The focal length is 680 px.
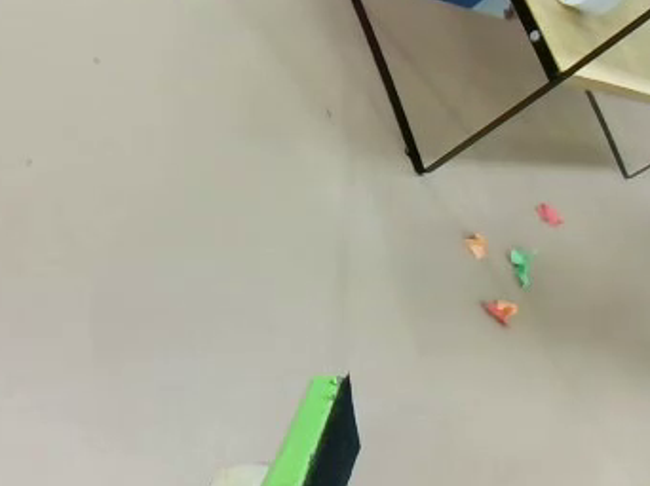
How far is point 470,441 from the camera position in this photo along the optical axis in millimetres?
588

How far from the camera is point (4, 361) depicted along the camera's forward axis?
0.352m

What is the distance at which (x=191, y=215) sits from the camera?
20.25 inches

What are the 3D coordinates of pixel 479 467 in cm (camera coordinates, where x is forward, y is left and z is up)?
(58.0, -14.0, -20.0)

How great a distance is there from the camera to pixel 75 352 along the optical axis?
15.41 inches

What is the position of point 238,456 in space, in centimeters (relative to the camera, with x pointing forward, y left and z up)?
(44.1, 5.6, -14.3)

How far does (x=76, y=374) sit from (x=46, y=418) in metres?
0.036

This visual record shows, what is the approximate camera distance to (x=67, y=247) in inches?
16.57

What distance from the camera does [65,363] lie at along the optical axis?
0.382 meters

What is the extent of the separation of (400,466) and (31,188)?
0.347 metres

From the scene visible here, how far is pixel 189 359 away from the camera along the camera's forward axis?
458 millimetres

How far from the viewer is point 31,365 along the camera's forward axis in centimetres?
36.4

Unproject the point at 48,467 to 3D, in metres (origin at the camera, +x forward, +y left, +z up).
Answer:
(0.344, 0.150, -0.126)

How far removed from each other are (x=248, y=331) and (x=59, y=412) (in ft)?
0.562

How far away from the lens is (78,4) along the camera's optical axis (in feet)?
1.697
